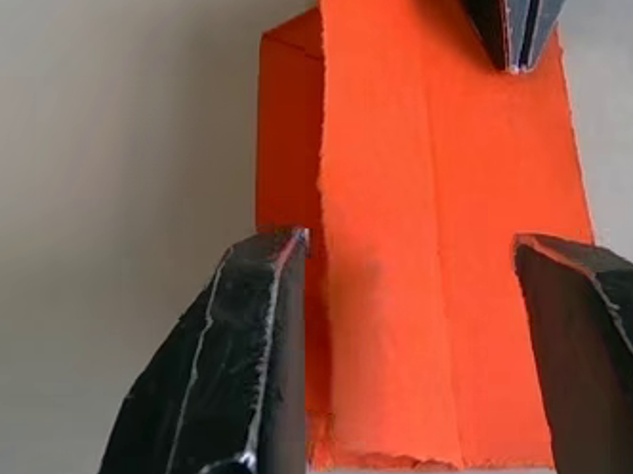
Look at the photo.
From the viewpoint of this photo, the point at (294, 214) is 13.0 cm away.
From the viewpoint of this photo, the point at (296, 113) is 13.9 cm away.
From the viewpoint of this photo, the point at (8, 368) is 11.4 cm away.
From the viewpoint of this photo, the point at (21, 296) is 11.8 cm away.
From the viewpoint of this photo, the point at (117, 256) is 12.5 cm away.
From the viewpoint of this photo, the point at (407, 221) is 13.1 cm away.
